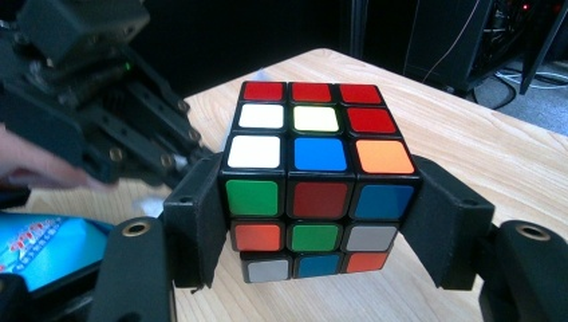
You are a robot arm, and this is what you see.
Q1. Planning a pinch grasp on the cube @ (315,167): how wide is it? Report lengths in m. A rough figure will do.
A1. Around 0.05 m

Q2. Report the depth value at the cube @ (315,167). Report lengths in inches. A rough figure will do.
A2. Around 3 in

